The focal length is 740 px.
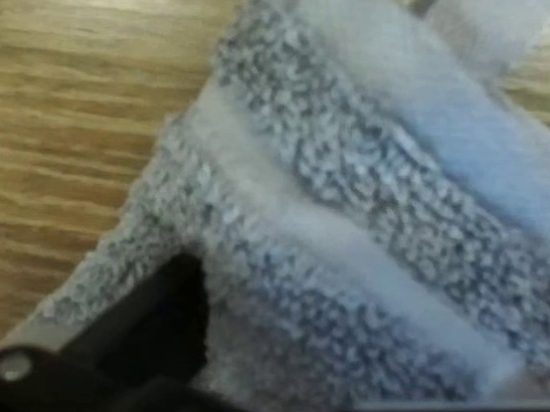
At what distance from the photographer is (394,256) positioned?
0.134 metres

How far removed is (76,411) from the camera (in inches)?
3.56

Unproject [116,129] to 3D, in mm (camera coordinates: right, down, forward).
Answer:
(-33, -16, 151)

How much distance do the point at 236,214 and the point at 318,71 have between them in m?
0.030

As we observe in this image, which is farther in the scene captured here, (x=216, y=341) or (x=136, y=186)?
(x=136, y=186)

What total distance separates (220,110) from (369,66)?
2.9cm

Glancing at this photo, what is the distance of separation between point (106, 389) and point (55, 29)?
0.086 metres

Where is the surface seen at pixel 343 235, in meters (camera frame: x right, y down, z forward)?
(0.012, 0.005, 0.134)

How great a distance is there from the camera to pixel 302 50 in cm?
13.4

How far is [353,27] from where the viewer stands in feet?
0.440

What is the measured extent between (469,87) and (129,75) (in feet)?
0.221

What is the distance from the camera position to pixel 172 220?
0.458 ft

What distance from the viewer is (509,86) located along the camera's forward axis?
0.142 metres

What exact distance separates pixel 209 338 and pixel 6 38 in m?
0.086

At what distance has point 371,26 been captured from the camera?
13.4 cm

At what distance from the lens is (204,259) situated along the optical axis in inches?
5.41

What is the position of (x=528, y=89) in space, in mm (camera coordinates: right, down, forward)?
(48, -22, 142)

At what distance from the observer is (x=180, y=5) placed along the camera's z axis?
148 millimetres

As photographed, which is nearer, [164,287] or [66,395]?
[66,395]

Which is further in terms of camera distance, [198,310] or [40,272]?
[40,272]

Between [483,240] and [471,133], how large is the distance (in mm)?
19
